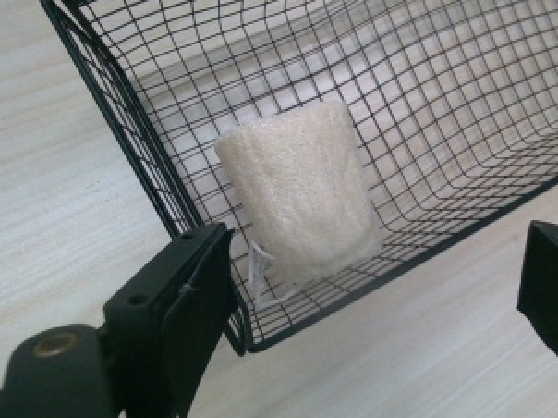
A gripper closing on the sponge needs an opening of about 0.05 metres.
A straight line from the sponge at (x=291, y=159) to the basket at (x=497, y=89) would be 0.18 metres long.
